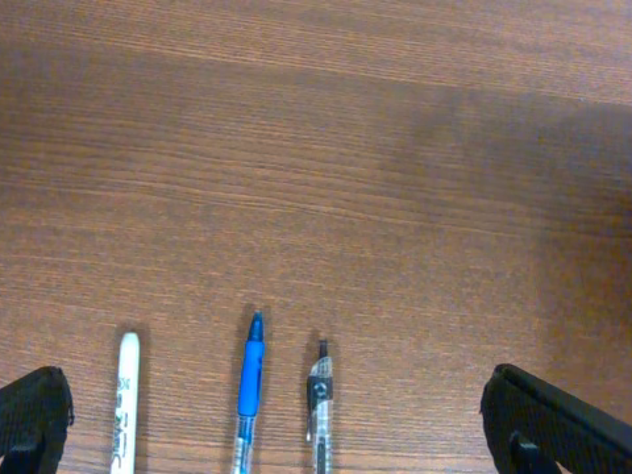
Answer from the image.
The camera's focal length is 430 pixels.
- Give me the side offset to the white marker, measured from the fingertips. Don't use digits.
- nine centimetres left
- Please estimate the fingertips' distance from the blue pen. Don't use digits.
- fifteen centimetres
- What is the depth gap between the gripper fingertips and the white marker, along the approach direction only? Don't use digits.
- twelve centimetres
